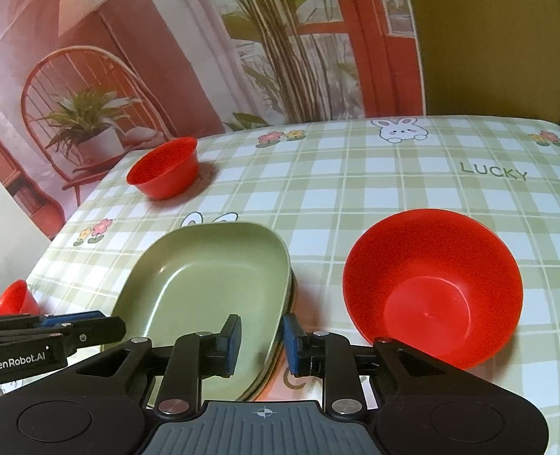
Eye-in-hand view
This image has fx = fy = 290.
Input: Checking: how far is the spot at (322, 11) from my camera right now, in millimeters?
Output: Roughly 366 mm
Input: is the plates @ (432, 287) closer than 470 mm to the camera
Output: Yes
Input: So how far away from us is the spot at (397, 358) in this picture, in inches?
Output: Roughly 2.9 in
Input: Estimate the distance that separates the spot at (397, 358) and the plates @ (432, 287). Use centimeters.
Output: Roughly 15.1 cm
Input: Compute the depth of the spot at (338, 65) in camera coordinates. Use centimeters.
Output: Roughly 43.0 cm
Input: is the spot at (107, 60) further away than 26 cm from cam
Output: Yes
